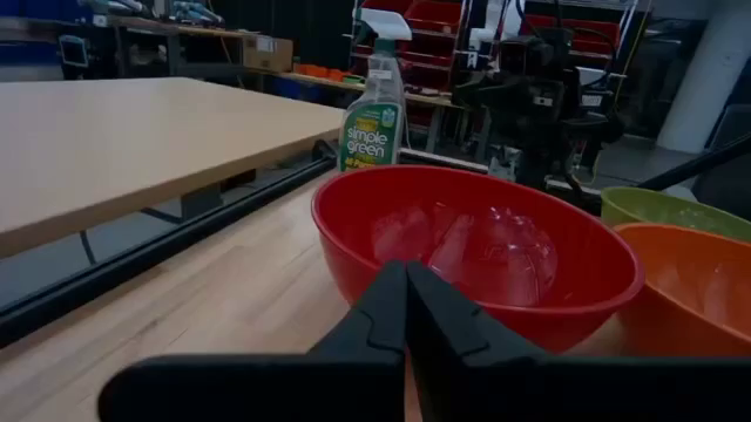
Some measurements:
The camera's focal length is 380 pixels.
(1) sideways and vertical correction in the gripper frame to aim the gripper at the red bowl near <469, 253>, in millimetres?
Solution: Right: 84 millimetres, down: 119 millimetres
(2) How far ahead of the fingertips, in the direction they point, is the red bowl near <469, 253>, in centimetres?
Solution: Approximately 26.5 centimetres
